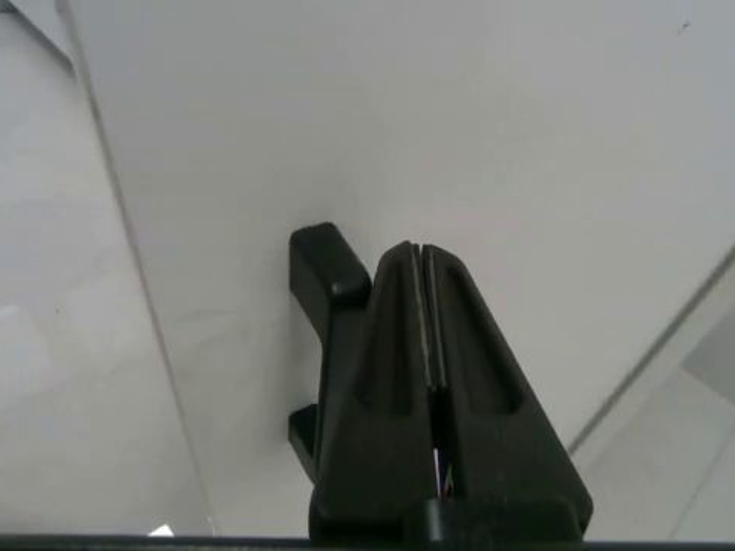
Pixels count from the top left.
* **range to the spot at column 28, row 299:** 0.912 m.
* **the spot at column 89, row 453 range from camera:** 0.781 m.
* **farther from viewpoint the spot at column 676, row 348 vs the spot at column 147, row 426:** The spot at column 147, row 426.
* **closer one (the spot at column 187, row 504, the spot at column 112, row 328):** The spot at column 187, row 504.
